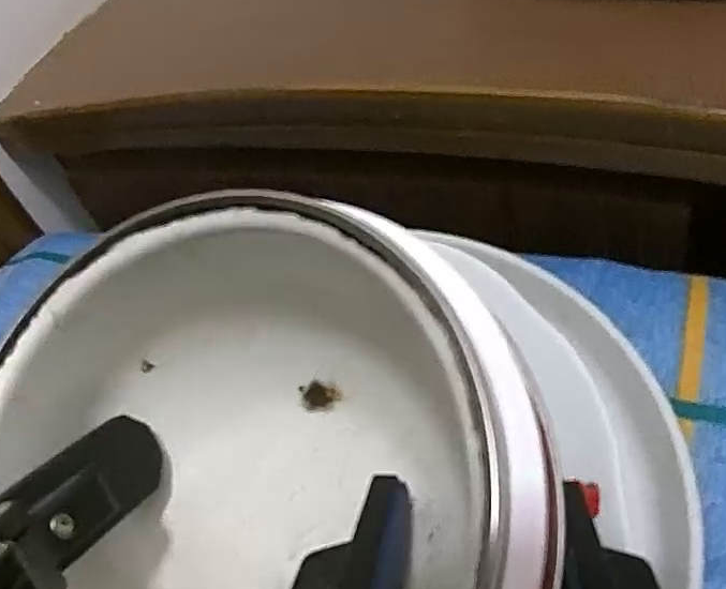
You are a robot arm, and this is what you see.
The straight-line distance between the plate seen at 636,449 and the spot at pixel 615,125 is 0.10 meters.
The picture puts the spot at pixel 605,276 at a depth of 0.19 meters.
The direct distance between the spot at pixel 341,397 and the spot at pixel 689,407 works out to 0.09 meters.
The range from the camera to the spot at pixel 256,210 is 0.11 meters.
